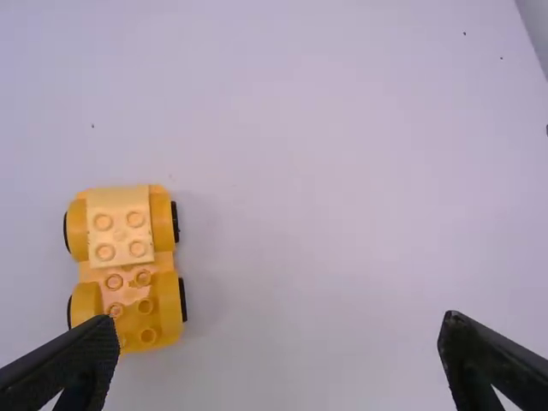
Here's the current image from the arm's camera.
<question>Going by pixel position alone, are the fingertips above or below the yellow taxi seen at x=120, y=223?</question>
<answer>below</answer>
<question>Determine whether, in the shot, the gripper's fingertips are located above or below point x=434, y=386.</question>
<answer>above</answer>
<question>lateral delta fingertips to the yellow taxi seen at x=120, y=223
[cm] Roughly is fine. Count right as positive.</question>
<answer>-8</answer>
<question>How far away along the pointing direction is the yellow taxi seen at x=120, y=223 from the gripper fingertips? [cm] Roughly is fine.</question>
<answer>9</answer>
